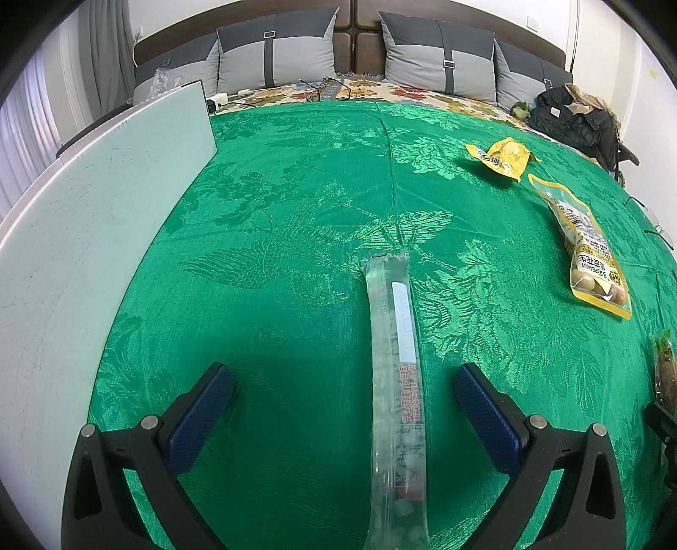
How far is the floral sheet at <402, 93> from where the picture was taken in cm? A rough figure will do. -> 76 cm
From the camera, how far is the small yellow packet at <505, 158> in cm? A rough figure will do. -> 22 cm
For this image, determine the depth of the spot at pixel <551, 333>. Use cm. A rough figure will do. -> 12 cm
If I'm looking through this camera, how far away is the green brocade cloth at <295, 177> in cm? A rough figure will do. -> 22 cm
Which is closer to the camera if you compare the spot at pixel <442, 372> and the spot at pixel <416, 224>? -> The spot at pixel <442, 372>
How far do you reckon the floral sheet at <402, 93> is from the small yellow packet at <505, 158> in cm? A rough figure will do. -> 81 cm
